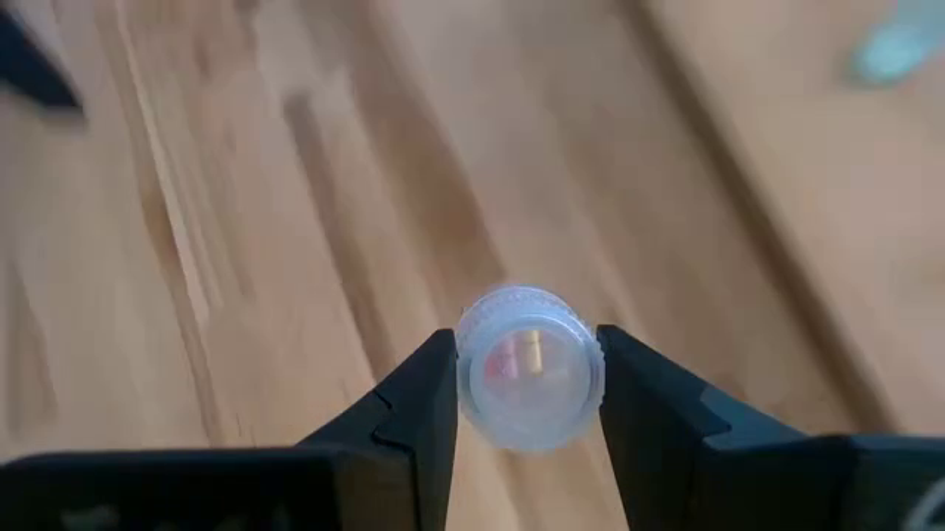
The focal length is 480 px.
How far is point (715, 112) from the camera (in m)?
0.217
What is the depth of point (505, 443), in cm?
9.7
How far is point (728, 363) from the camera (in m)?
0.234
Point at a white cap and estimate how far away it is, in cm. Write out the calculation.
Pixel: (529, 369)
Edge pixels: (530, 286), (530, 449)
Size in pixels = 449 - 286 = 163 px
Real size ≈ 3.3 cm
Depth = focal length · real size / size in pixels = 480 · 3.3 / 163 = 9.7 cm
